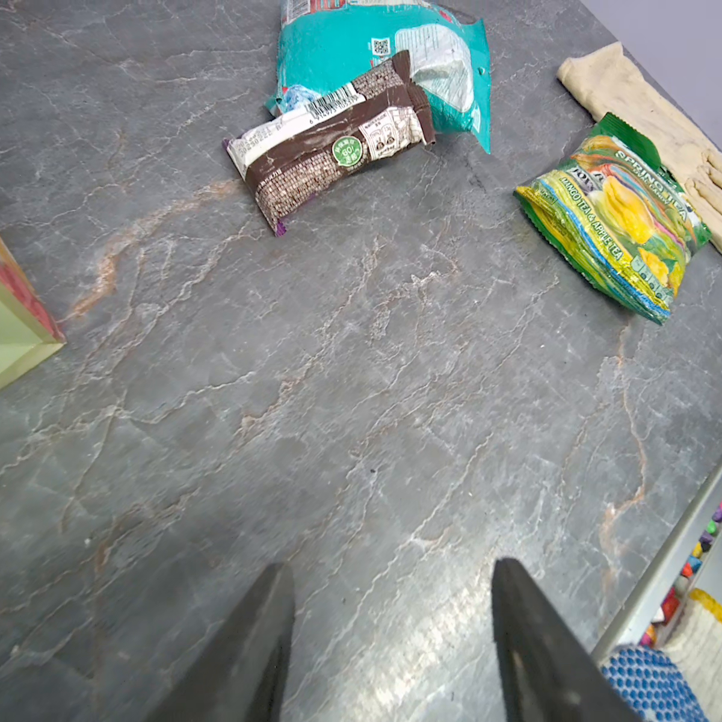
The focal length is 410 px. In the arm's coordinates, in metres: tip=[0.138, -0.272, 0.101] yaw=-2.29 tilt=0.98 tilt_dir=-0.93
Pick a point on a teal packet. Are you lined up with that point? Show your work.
Teal packet: at (336, 41)
Spot straight below the gripper: (316, 588)
Error right in the image ≈ -0.016 m (measured parallel to the ground, though from here the point appears right of the landing spot)
Error up in the image ≈ 0.292 m
Image right, in the arm's axes = (cos(yaw), sin(yaw)) = (cos(-2.29), sin(-2.29)) = (-0.659, -0.752)
Image up, in the arm's axes = (-sin(yaw), cos(yaw)) = (0.752, -0.659)
Move = error right * image right + error up * image up = -0.016 * (-0.659, -0.752) + 0.292 * (0.752, -0.659) = (0.230, -0.180) m
Target = tip + move = (0.138, -0.272) + (0.230, -0.180) = (0.368, -0.452) m
Distance to move = sqrt(0.230^2 + (-0.180)^2) = 0.292 m
Lined up (within 0.02 m)? 0.292 >= 0.02, so no
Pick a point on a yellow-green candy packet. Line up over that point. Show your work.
Yellow-green candy packet: at (609, 206)
Spot straight below the gripper: (316, 588)
Error right in the image ≈ 0.186 m
Error up in the image ≈ 0.222 m
Image right, in the arm's axes = (cos(yaw), sin(yaw)) = (cos(-2.29), sin(-2.29)) = (-0.659, -0.752)
Image up, in the arm's axes = (-sin(yaw), cos(yaw)) = (0.752, -0.659)
Move = error right * image right + error up * image up = 0.186 * (-0.659, -0.752) + 0.222 * (0.752, -0.659) = (0.044, -0.286) m
Target = tip + move = (0.138, -0.272) + (0.044, -0.286) = (0.182, -0.558) m
Distance to move = sqrt(0.044^2 + (-0.286)^2) = 0.289 m
Lined up before the move (within 0.02 m)? 0.289 >= 0.02, so no
